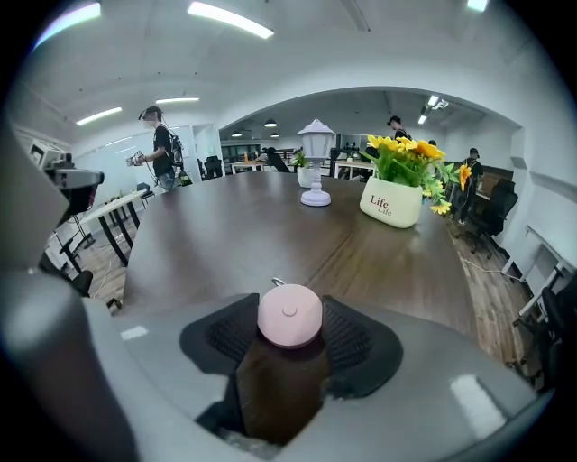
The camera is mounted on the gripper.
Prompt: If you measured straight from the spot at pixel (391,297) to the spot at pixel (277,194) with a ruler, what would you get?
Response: Approximately 0.387 m

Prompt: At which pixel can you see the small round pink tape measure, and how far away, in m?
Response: (289,314), 0.090 m

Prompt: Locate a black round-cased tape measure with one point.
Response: I'd need a view that shows the black round-cased tape measure, and this one doesn't.

